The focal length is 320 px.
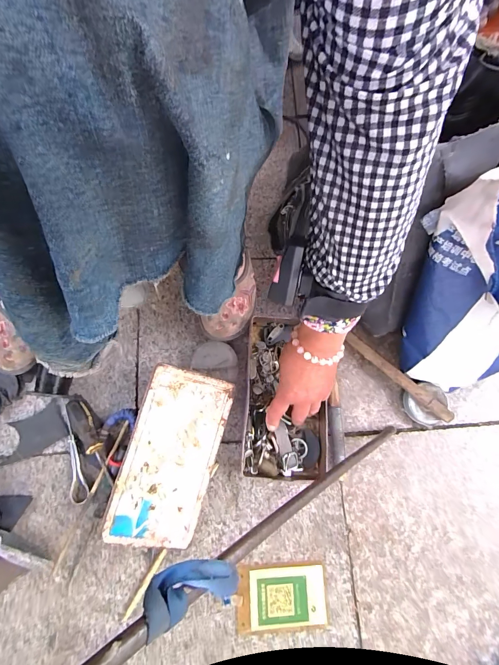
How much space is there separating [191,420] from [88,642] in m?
0.292

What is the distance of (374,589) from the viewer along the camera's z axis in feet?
1.383

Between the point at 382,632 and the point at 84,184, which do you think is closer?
the point at 84,184

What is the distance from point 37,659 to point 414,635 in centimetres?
47.1

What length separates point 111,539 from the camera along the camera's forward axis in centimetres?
38.6

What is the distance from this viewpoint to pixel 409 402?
46.7cm

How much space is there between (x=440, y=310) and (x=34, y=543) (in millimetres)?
600

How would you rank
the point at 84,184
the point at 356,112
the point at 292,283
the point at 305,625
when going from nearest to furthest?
the point at 84,184, the point at 356,112, the point at 292,283, the point at 305,625

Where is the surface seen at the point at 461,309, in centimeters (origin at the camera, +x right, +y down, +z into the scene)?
(25.4, -2.8, 38.1)

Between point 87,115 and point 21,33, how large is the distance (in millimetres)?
25

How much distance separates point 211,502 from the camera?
44.4 cm

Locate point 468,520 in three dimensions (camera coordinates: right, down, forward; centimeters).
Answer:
(30.3, 26.0, 44.2)

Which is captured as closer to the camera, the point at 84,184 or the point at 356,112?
the point at 84,184

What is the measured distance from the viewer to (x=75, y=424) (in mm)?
438

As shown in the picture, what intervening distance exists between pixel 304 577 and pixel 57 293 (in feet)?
1.505

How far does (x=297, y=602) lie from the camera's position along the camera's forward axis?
1.365ft

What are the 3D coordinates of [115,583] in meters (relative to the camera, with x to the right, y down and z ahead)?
(-0.174, 0.326, 0.414)

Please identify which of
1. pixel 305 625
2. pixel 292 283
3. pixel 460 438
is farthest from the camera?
pixel 460 438

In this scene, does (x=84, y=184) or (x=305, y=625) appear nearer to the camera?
(x=84, y=184)

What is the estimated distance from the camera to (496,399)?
1.599 ft

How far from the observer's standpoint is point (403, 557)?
0.433 metres

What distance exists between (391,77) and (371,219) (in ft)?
0.270

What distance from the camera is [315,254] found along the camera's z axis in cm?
28.5
